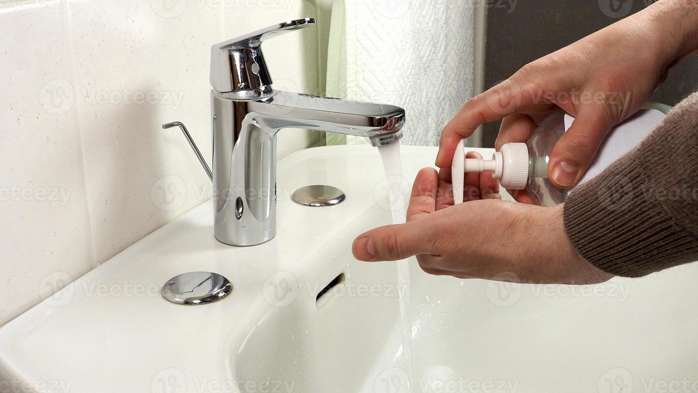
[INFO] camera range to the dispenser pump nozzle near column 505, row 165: 63 cm.
